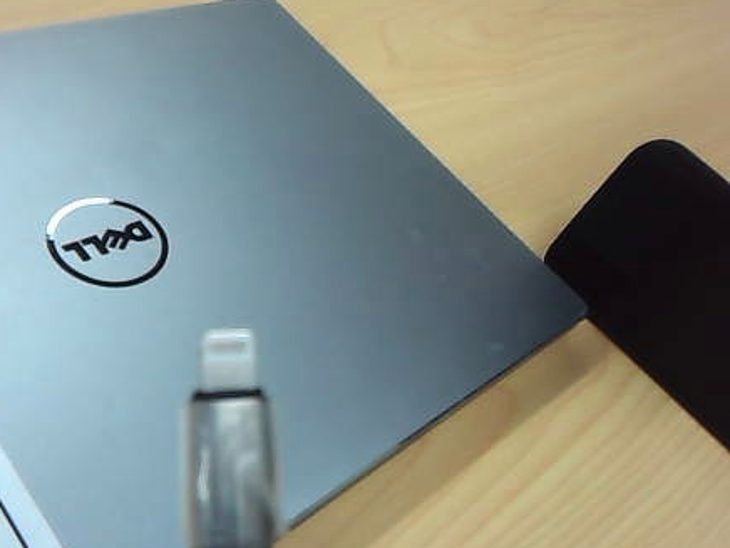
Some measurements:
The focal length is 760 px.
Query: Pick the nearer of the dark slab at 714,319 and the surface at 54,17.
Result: The dark slab at 714,319.
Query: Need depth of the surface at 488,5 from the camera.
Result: 52.4 cm.
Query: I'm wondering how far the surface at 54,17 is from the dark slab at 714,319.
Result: 32.1 cm.
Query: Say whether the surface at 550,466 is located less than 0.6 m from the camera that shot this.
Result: Yes.
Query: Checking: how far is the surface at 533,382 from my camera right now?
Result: 31.4 cm.
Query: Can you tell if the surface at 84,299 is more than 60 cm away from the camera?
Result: No.
